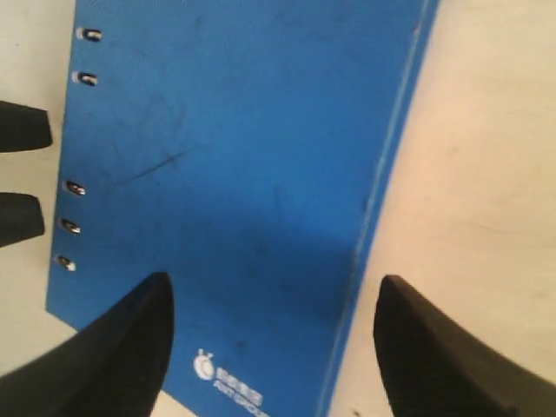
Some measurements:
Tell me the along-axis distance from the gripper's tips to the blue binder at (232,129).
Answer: 1.9 in
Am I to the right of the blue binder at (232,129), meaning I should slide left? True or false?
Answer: true
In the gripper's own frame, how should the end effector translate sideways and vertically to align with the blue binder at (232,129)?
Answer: left: 0.6 in, then up: 1.6 in
